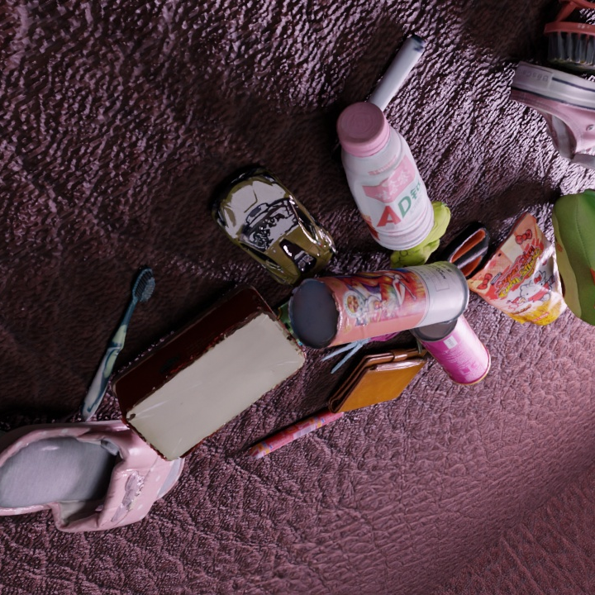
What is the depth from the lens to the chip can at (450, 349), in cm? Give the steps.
Edges: (436, 323), (477, 382)
True span parallel to the image plane: about 9.9 cm
Apparent span = sqrt((477 - 436)^2 + (382 - 323)^2) = 72 px
Focal length: about 760 px
Depth = focal length * true span / apparent span = 760 * 9.9 / 72 = 104.5 cm
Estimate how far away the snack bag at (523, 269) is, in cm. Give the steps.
Edges: (533, 215), (471, 290)
True span parallel to the image plane: about 13.8 cm
Apparent span = sqrt((533 - 471)^2 + (290 - 215)^2) = 97 px
Depth = focal length * true span / apparent span = 760 * 13.8 / 97 = 108.1 cm
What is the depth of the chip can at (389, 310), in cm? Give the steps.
Edges: (289, 317), (469, 291)
True span parallel to the image plane: about 19.0 cm
Apparent span = sqrt((469 - 289)^2 + (317 - 291)^2) = 182 px
Depth = focal length * true span / apparent span = 760 * 19.0 / 182 = 79.3 cm
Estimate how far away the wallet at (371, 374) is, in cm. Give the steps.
Edges: (327, 408), (424, 350)
True span parallel to the image plane: about 15.6 cm
Apparent span = sqrt((424 - 327)^2 + (408 - 350)^2) = 113 px
Depth = focal length * true span / apparent span = 760 * 15.6 / 113 = 104.9 cm
